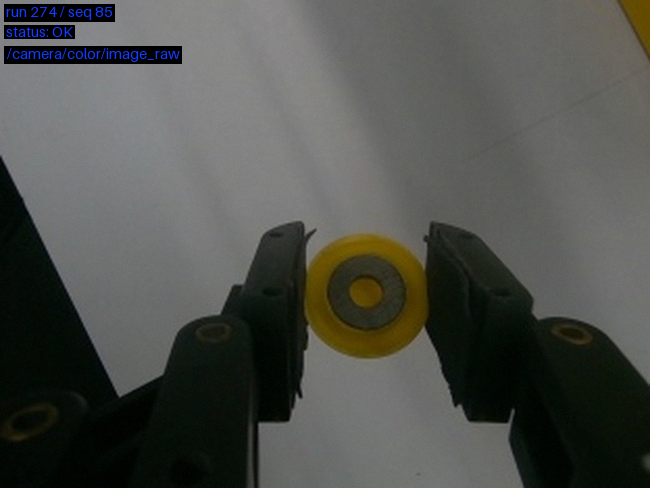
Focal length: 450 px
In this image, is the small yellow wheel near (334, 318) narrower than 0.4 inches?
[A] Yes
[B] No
[B]
